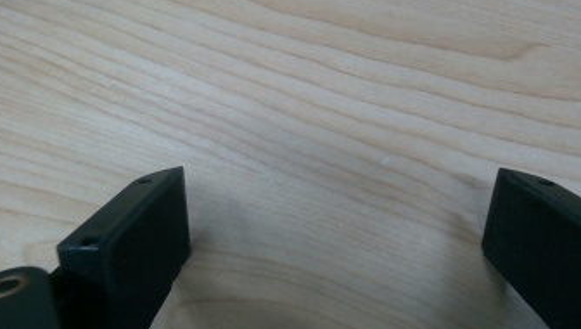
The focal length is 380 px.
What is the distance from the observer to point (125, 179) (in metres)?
0.115

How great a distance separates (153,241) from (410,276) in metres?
0.065

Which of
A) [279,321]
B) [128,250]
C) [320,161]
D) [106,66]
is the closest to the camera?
[128,250]

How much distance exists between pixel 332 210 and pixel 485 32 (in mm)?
92

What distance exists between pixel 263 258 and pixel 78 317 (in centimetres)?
4.8

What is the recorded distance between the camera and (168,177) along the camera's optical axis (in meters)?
0.085

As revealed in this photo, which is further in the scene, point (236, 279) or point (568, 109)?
point (568, 109)

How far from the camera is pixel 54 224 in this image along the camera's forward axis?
109mm

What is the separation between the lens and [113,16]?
14.9 cm

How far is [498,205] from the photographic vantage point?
0.276ft

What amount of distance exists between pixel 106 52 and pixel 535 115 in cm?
15.0

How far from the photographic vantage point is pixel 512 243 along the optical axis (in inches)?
3.13

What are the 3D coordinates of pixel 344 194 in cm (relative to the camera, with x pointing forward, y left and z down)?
(11.0, -1.6, 0.9)

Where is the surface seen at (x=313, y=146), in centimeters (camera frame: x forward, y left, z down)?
(11.8, -0.7, -0.6)

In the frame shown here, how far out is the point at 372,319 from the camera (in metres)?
0.094

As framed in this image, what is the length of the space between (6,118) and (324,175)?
0.352 feet

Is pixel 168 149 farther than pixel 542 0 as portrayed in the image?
No

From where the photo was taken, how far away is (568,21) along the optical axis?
14.0cm

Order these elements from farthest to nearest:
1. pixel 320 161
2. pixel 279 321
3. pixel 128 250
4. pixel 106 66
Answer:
pixel 106 66, pixel 320 161, pixel 279 321, pixel 128 250

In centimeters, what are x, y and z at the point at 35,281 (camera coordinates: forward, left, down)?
(5.8, 4.0, 1.8)

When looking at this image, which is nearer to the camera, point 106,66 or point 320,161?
point 320,161

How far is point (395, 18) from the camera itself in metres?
0.143

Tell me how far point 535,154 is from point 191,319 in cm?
11.1
